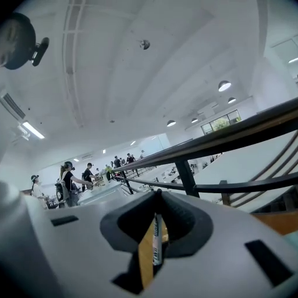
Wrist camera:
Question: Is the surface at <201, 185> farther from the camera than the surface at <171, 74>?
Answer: No

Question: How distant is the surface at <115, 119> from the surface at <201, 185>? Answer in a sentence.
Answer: The segment joining the surface at <201, 185> and the surface at <115, 119> has a length of 14.9 feet.

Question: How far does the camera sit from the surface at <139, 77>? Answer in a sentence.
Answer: The estimated depth of the surface at <139, 77> from the camera is 8.3 feet.

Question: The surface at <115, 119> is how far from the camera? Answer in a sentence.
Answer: The range from the camera to the surface at <115, 119> is 13.5 feet.

